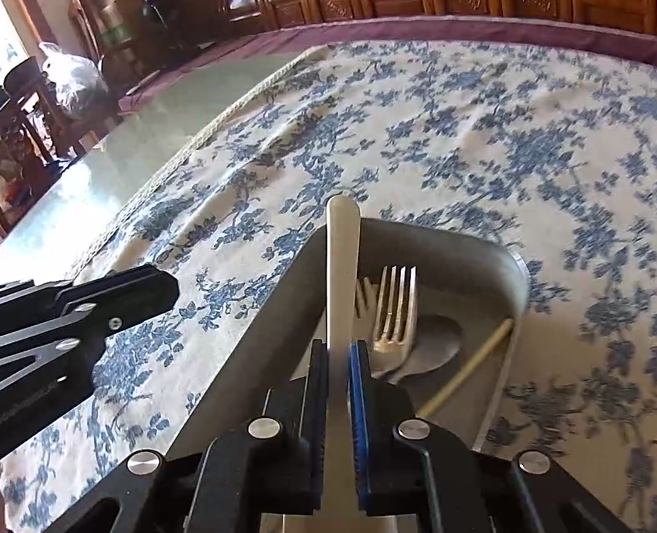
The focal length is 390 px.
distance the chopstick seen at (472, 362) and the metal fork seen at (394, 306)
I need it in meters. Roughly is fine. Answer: 0.05 m
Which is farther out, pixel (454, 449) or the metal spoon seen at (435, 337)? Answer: the metal spoon seen at (435, 337)
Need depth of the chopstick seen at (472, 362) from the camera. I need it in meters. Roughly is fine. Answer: 0.20 m
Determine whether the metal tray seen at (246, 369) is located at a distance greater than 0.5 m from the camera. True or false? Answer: false
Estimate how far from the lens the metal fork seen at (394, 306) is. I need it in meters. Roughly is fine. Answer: 0.21 m
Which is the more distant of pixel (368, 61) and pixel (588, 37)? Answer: pixel (588, 37)
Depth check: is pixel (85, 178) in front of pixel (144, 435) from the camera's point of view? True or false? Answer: false
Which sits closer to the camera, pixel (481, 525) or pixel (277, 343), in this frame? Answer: pixel (481, 525)
